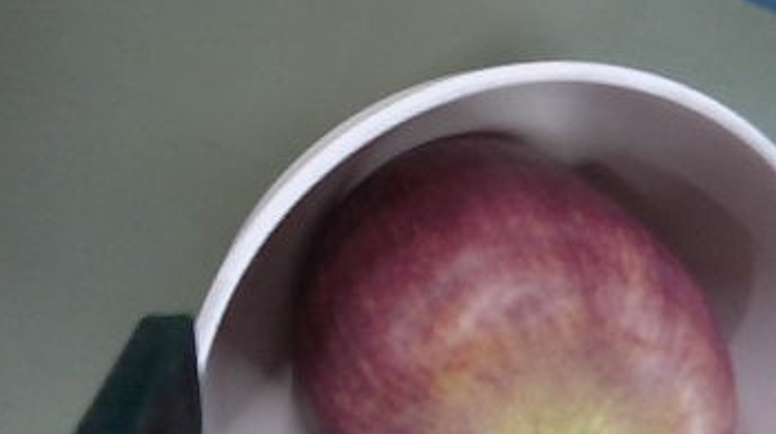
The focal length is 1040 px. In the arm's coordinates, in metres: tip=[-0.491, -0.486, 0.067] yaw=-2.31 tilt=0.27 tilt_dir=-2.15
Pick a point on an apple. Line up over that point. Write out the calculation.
Apple: at (513, 373)
Where the gripper would land: (500, 342)
Gap right in the picture ≈ 0.002 m
Gap up in the picture ≈ -0.005 m
Picture right, in the arm's axes = (cos(yaw), sin(yaw)) = (cos(-2.31), sin(-2.31)) = (-0.674, -0.739)
Picture up, in the arm's axes = (-sin(yaw), cos(yaw)) = (0.739, -0.674)
Move = gap right × picture right + gap up × picture up = 0.002 × (-0.674, -0.739) + (-0.005) × (0.739, -0.674) = (-0.005, 0.002) m
New position = tip + move = (-0.491, -0.486) + (-0.005, 0.002) = (-0.496, -0.484) m
Distance to move = √((-0.005)² + 0.002²) = 0.005 m
Lined up to begin with (within 0.02 m)? 0.005 < 0.02, so yes
